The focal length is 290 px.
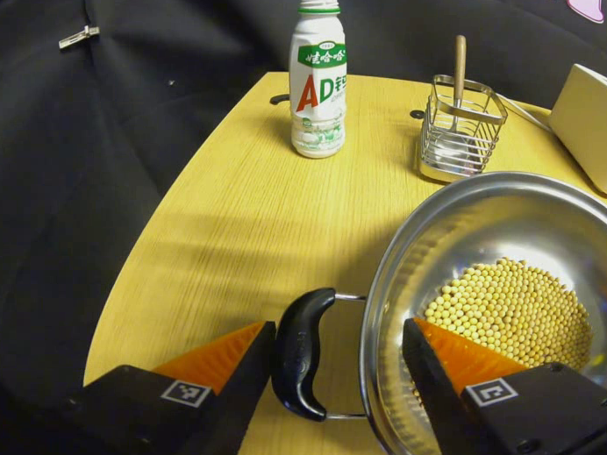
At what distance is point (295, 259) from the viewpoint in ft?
0.74

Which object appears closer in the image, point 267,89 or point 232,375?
point 232,375

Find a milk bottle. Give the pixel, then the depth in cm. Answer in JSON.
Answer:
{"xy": [317, 79], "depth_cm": 23.2}

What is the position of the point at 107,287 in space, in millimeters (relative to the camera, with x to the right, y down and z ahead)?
(-509, 191, 582)

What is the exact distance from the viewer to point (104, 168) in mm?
506

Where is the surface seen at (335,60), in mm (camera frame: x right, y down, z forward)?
(26, -178, 221)

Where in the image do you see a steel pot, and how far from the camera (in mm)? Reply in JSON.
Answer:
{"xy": [524, 223], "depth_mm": 185}

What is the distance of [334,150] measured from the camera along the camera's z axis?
0.997ft

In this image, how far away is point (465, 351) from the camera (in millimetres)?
98

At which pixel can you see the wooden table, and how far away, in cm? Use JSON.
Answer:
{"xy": [234, 228], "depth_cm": 24.9}

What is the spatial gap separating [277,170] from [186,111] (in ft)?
1.57

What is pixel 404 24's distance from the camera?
402 millimetres

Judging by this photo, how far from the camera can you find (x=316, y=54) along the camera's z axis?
21.3 cm

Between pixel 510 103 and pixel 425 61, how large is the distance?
215 millimetres

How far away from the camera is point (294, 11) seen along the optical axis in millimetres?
396

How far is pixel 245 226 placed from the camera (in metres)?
0.25

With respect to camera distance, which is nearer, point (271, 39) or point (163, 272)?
point (163, 272)

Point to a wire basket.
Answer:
[460, 131]

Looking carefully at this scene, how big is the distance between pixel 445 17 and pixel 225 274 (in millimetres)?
651

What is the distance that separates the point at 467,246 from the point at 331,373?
0.489 feet

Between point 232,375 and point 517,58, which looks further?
point 517,58
